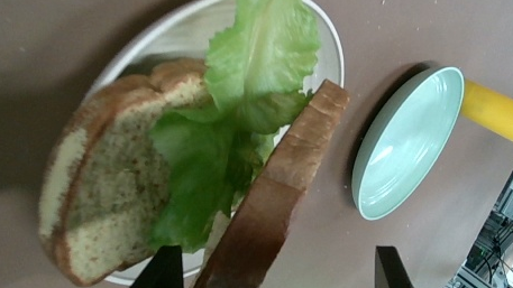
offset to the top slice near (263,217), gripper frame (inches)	0.2 to the left; 0.9 up; 0.6 back
